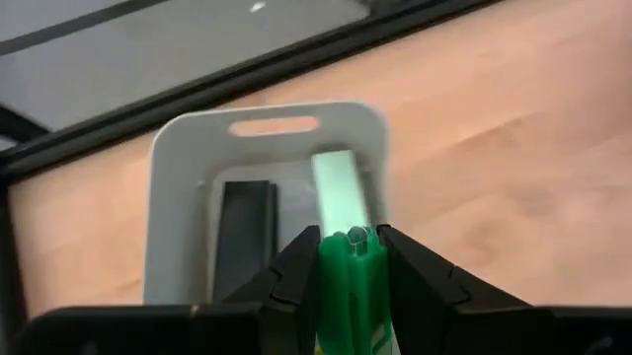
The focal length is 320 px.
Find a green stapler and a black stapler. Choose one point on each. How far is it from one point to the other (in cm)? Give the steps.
Green stapler: pixel (348, 287), depth ≈ 8.2 cm
Black stapler: pixel (245, 232), depth ≈ 19.3 cm
Offset across the image ≈ 5.2 cm
Depth offset = 19.3 - 8.2 = 11.1 cm
Total distance = √(offset across the image² + depth offset²) = √(5.2² + 11.1²) = 12.3 cm
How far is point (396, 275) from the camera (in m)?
0.09
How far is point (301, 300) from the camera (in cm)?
6.1
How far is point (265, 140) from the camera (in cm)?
20.5
